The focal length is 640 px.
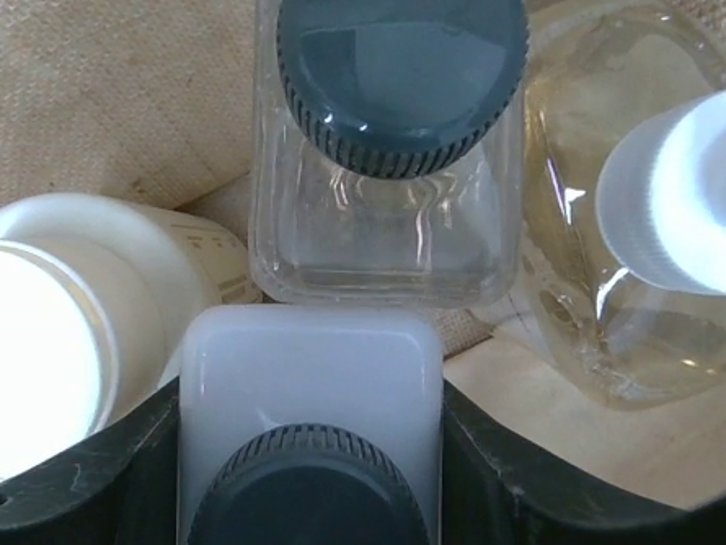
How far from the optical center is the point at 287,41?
8.7 cm

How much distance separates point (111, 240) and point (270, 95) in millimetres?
55

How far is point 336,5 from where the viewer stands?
0.087m

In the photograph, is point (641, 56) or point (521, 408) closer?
point (641, 56)

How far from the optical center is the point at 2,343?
0.111 meters

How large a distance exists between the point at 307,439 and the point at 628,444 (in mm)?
135

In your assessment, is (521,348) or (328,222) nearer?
(328,222)

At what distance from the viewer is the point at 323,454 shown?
8.9cm

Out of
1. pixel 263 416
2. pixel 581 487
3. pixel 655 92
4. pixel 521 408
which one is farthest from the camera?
pixel 521 408

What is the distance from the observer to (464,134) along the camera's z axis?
0.089m

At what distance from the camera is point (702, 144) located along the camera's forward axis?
9.6 centimetres

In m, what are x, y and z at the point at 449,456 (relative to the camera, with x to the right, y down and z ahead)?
(0.015, 0.032, 0.110)

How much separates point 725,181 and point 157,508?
0.099m

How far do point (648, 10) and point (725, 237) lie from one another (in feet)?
0.204

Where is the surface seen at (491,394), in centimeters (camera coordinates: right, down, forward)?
(4.7, 4.4, 23.4)

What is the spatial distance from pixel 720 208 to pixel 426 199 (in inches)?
1.70

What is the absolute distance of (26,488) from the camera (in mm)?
77

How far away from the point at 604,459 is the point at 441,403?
0.354 feet

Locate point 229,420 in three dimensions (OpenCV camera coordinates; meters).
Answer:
(-0.022, 0.024, 0.104)

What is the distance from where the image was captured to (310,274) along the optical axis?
109 mm

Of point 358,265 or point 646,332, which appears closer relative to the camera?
point 358,265

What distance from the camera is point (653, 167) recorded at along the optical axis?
0.102 metres

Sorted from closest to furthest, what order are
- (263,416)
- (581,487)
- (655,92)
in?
(581,487) → (263,416) → (655,92)
